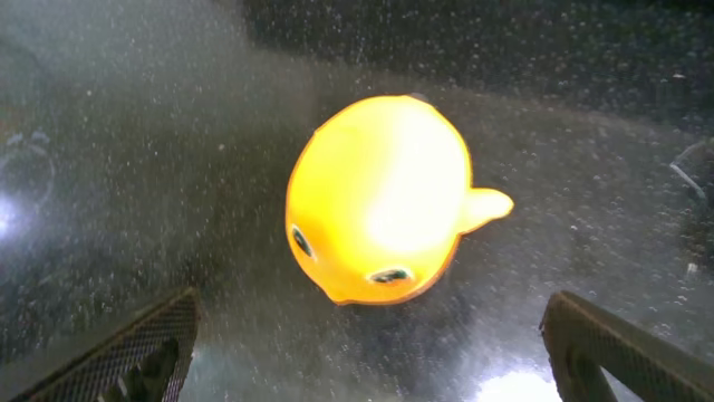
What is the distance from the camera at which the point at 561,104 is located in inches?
9.33

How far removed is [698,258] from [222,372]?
288 mm

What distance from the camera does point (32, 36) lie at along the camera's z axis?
0.334 metres

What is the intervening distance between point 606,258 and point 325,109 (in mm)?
203

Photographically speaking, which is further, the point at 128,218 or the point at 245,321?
the point at 128,218

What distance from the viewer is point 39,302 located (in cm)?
25.9

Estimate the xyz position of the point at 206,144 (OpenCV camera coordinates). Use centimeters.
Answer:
(-10.7, -4.3, 27.2)

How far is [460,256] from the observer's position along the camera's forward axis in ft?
0.728

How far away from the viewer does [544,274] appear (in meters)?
0.212

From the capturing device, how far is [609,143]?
226 millimetres

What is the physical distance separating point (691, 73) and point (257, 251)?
303 mm

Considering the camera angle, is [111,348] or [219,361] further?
[219,361]

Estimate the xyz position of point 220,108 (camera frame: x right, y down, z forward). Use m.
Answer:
(-0.100, -0.072, 0.279)

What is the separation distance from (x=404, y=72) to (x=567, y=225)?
14.9 cm

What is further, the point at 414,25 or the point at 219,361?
the point at 414,25

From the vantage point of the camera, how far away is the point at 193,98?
0.938 ft

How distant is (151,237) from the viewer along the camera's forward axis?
0.258 meters
